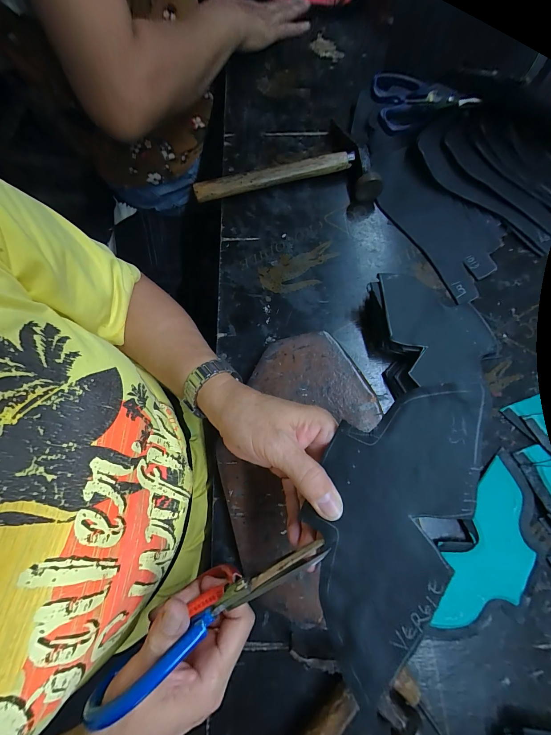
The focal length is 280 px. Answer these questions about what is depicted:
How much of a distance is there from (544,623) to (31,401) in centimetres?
46.0

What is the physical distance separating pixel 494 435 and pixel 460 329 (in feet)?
0.410

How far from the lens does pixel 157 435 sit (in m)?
0.230

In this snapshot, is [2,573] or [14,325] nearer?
[2,573]

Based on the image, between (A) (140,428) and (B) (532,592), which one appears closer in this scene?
(A) (140,428)

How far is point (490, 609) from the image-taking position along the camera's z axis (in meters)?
0.259

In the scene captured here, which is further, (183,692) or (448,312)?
(448,312)

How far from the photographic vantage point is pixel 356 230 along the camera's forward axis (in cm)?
36.0

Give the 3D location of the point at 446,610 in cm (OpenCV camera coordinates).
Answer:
(16.0, 22.8, 25.8)

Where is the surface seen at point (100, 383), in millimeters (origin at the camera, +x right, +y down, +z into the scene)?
(-119, 11, 188)

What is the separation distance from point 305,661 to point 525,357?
0.383m

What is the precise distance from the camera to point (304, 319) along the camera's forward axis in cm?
33.7

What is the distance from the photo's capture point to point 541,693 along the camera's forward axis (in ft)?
0.810

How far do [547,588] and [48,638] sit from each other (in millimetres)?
406

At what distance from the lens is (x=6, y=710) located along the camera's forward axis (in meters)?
0.131

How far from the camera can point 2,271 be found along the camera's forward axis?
0.526 ft

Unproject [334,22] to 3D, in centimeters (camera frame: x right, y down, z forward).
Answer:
(8.9, -51.7, 41.4)

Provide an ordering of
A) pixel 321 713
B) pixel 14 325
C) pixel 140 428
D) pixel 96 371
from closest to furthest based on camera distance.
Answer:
pixel 14 325 < pixel 96 371 < pixel 140 428 < pixel 321 713

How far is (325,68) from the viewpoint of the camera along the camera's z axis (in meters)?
0.424

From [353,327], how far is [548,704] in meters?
0.388

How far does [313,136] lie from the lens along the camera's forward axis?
0.398 metres

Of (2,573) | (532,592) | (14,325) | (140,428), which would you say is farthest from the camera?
(532,592)

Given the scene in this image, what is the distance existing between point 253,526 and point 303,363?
169 mm
